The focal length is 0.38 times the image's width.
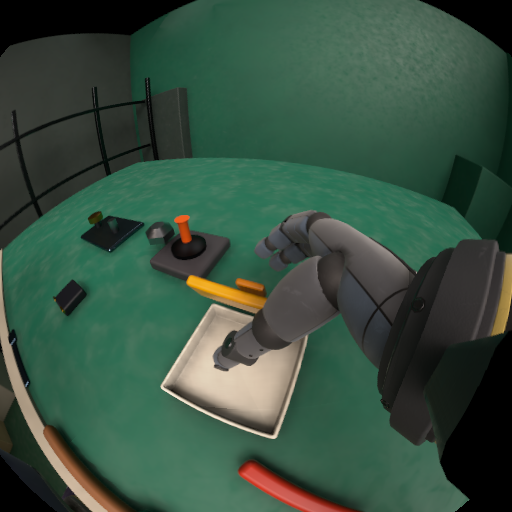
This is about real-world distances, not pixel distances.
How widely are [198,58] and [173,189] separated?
5.515 ft

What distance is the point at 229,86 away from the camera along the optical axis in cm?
119.4

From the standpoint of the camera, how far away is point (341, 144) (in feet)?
4.055

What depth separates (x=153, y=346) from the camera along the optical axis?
0.554ft

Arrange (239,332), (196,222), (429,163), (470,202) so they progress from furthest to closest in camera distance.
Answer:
1. (429,163)
2. (470,202)
3. (196,222)
4. (239,332)

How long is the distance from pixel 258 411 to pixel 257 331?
99 mm

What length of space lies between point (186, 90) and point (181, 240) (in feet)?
6.286

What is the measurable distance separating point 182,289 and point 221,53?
1.915 metres

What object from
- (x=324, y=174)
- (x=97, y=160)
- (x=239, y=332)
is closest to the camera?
(x=239, y=332)

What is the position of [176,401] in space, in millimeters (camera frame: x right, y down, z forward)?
(-70, 128, 128)

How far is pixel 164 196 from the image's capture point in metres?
0.476

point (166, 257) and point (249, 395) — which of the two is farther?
point (166, 257)

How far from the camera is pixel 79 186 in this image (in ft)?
4.286

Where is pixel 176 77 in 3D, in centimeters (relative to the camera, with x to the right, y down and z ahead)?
(-76.6, -172.0, 121.0)

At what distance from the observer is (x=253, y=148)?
1.511 m

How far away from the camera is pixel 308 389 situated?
140 mm

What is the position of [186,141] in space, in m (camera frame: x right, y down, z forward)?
(-0.671, -1.105, 1.582)

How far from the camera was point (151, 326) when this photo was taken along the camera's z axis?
18.7cm

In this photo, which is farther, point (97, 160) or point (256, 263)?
point (97, 160)

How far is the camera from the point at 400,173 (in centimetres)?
116.2

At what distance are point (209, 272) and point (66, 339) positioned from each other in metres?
0.228

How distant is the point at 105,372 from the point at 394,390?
236mm
